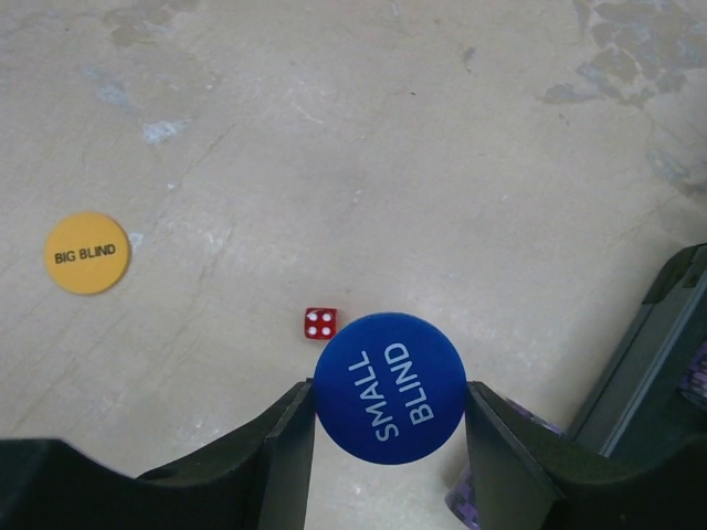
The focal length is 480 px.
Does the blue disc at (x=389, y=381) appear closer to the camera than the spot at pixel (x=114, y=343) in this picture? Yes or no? Yes
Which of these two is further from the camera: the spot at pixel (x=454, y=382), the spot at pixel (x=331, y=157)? spot at pixel (x=331, y=157)
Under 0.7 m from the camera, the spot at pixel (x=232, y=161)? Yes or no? Yes
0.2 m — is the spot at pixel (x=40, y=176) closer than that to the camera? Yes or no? No
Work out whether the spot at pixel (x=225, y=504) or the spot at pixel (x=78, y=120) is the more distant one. spot at pixel (x=78, y=120)
